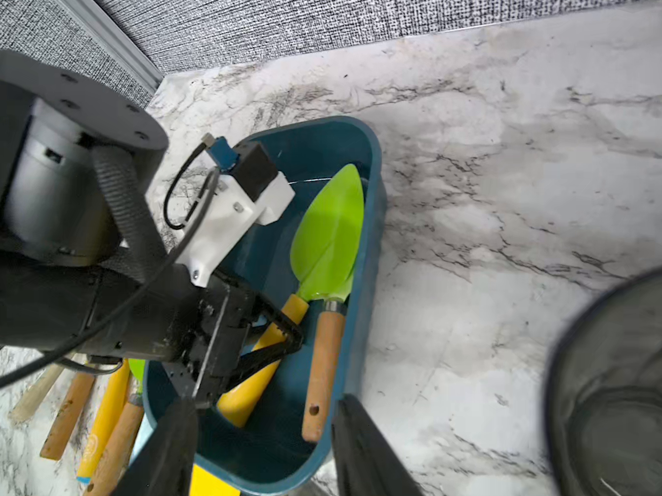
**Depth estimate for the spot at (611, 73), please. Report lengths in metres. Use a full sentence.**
From where the picture was taken, the spot at (611, 73) is about 0.27 metres away.

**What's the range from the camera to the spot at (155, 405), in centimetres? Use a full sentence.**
The distance between the lens and the spot at (155, 405) is 24 centimetres.

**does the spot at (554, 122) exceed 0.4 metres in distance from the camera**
No

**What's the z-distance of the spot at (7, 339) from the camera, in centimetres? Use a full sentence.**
Relative to the camera, the spot at (7, 339) sits at a depth of 11 centimetres.

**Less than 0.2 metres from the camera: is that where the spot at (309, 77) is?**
No

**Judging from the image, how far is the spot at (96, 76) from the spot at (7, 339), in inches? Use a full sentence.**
The spot at (7, 339) lies at a distance from the spot at (96, 76) of about 28 inches.

